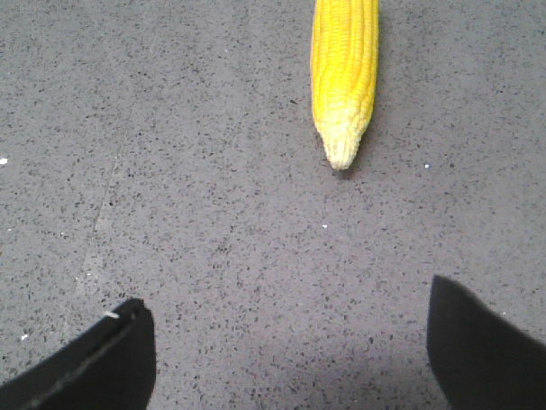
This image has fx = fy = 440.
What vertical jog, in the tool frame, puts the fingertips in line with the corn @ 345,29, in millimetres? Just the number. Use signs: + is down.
-77
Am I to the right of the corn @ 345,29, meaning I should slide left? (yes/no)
No.
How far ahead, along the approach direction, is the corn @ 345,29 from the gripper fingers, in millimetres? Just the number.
252
